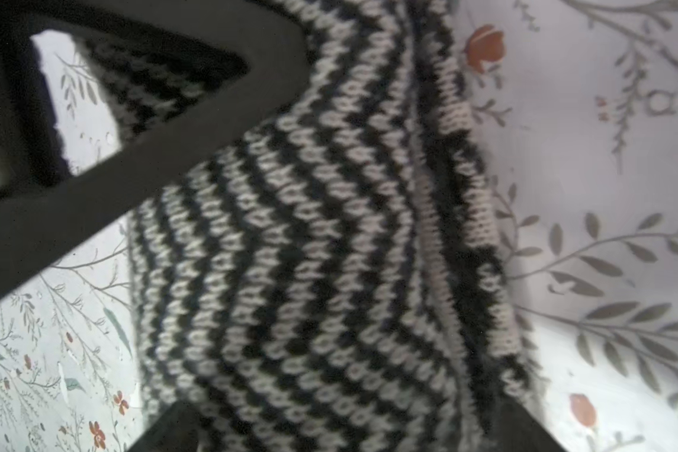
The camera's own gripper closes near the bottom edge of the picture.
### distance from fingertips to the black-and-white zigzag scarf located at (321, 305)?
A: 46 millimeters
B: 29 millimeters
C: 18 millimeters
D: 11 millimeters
B

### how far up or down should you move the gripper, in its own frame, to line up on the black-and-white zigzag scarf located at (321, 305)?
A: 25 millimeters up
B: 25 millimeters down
A

